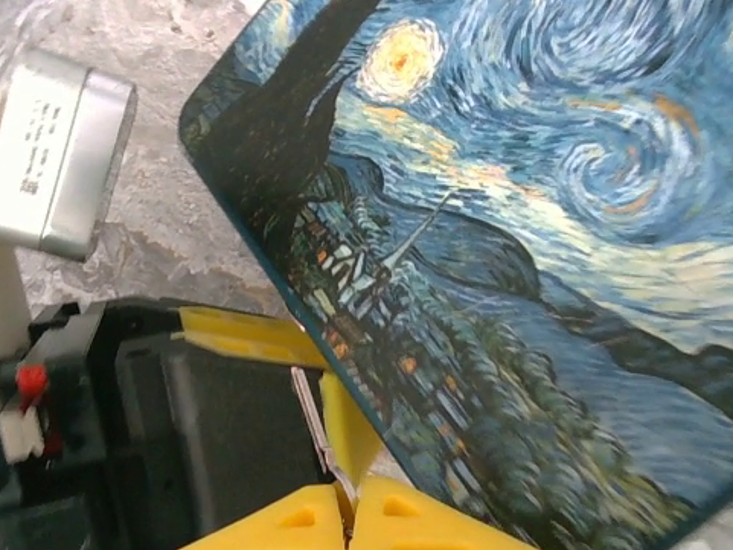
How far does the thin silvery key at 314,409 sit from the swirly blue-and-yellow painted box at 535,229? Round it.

0.06 m

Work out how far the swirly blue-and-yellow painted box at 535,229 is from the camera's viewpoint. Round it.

It's about 0.12 m away.

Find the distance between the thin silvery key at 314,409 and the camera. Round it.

The camera is 0.14 m from the thin silvery key at 314,409.

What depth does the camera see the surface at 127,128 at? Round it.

It's roughly 0.13 m from the lens.

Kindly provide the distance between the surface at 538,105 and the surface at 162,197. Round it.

Close to 0.23 m.

